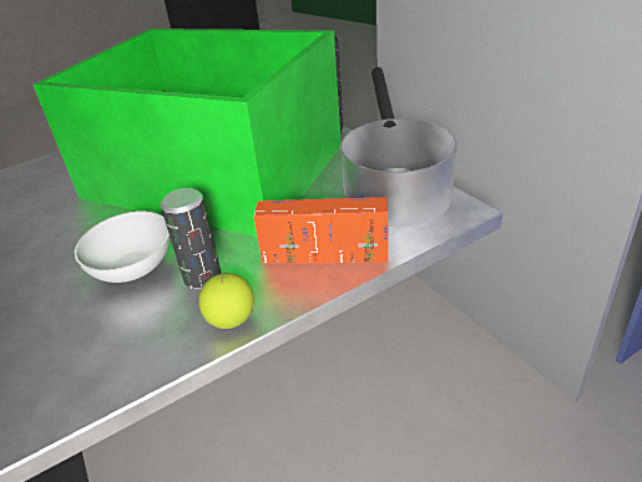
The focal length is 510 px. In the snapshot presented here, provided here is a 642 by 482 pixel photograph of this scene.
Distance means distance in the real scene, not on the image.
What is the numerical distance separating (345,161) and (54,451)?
50.5cm

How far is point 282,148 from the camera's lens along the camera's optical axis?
734 mm

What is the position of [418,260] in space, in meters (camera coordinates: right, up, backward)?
(0.130, -0.026, -0.706)

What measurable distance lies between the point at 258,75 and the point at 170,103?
297 millimetres

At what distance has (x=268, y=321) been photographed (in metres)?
0.627

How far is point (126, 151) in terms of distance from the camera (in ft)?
2.498

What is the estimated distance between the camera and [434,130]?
2.626ft

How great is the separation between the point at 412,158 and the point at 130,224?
0.470m

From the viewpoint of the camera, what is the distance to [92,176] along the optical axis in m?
0.835

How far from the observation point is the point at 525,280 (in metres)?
1.316

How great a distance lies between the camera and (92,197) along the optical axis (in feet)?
2.863

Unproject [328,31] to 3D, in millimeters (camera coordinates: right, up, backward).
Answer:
(13, 351, -824)

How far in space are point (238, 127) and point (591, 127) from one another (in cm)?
70.8

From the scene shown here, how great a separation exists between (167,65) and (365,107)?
195.5 centimetres

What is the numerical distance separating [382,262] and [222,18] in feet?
7.849

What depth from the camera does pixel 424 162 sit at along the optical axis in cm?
84.8

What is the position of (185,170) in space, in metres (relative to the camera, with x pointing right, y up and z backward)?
(-0.203, 0.106, -0.735)

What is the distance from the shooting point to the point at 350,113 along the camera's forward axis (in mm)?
2771
